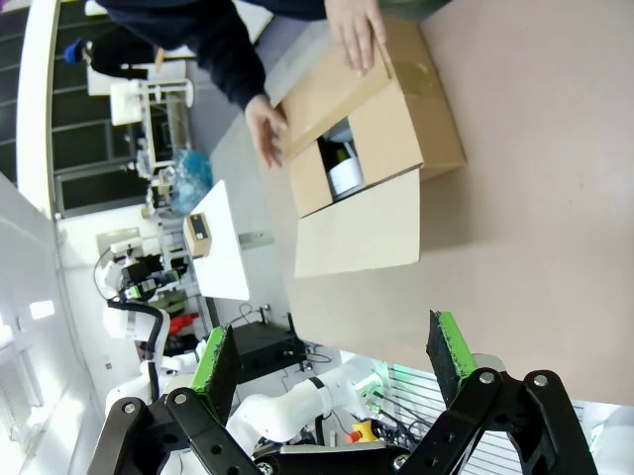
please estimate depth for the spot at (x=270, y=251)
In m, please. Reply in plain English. Roughly 3.18 meters from the viewpoint.
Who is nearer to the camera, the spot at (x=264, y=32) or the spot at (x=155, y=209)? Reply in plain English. Pretty sure it's the spot at (x=264, y=32).
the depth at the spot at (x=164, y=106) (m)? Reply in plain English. About 4.25 meters from the camera.
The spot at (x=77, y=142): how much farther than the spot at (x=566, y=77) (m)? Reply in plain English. By about 4.02 meters.
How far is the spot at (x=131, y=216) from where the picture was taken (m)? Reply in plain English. The depth is 4.74 meters.
